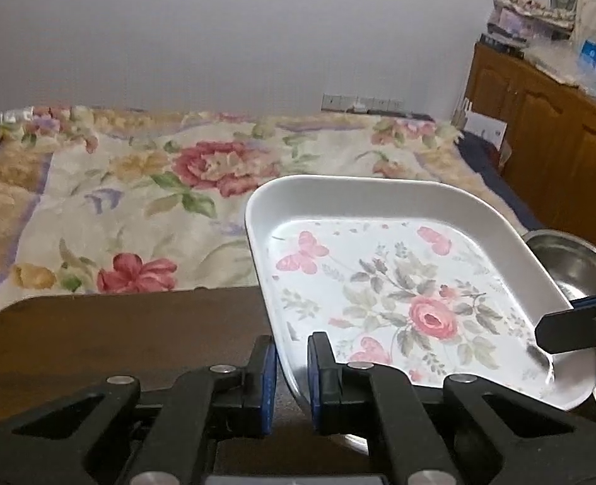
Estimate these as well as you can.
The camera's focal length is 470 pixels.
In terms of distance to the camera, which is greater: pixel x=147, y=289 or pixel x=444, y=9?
I think pixel x=444, y=9.

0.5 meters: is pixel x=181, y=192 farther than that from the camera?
Yes.

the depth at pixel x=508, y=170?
Close to 2.03 meters.

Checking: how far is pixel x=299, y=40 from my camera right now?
2.00 meters.

